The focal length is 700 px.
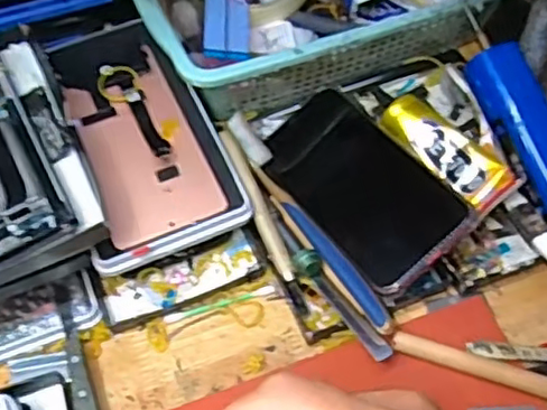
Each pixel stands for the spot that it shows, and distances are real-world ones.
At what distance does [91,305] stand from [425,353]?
203mm

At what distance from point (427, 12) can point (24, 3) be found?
0.890 ft

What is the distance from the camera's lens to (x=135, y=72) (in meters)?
0.48

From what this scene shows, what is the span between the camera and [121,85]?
1.559 ft

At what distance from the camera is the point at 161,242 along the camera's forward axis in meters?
0.42

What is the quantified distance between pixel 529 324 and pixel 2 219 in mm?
315

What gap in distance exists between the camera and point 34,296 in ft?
1.41

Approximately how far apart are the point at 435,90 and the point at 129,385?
0.30 metres

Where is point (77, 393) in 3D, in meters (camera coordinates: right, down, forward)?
(-0.111, 0.107, 0.395)

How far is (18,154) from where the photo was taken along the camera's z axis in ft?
1.32

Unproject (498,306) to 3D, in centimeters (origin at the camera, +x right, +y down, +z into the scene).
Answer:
(13.9, 6.3, 43.5)

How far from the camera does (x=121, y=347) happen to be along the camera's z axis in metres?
0.42

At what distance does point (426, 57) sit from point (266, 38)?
4.82 inches

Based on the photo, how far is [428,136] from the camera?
486 mm

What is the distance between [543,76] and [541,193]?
0.250 ft

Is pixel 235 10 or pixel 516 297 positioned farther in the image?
pixel 235 10

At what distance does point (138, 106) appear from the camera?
467mm

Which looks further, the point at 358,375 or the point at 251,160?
the point at 251,160

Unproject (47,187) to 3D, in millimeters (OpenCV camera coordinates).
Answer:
(-125, -10, 387)

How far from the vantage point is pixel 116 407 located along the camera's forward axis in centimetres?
40.7
